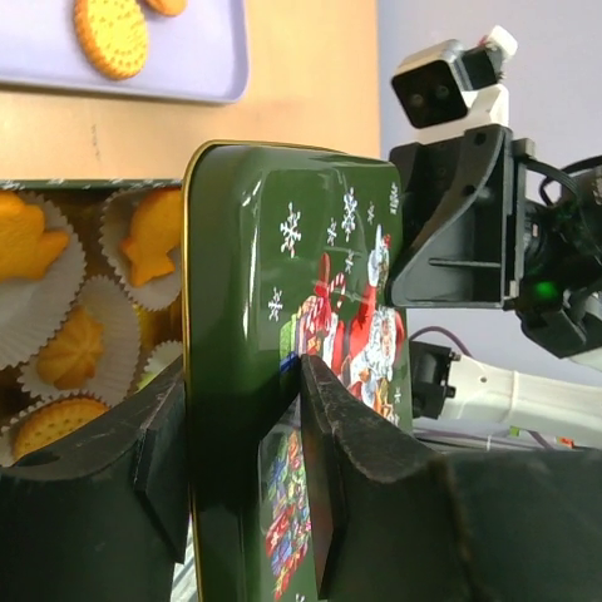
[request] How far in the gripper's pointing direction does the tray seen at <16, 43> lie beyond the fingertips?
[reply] I'd say 15.9 centimetres.
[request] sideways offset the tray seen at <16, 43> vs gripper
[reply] Approximately 11.2 centimetres left.
